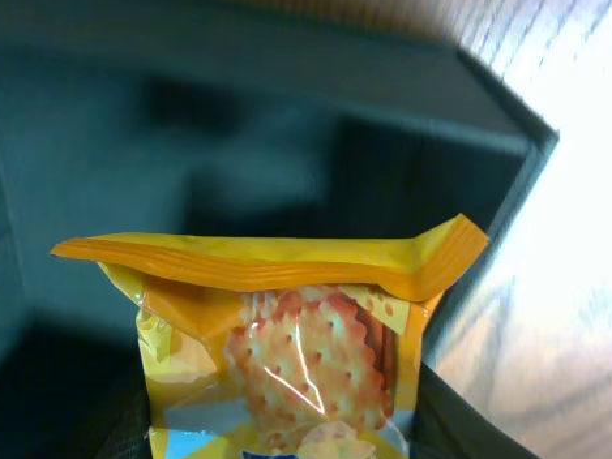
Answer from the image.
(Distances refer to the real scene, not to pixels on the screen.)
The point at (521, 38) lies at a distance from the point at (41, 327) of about 268 mm.
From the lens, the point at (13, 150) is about 176 mm away.
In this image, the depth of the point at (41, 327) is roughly 233 mm.
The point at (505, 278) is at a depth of 187 mm.
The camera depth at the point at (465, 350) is 211 mm.
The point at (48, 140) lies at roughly 173 mm from the camera.
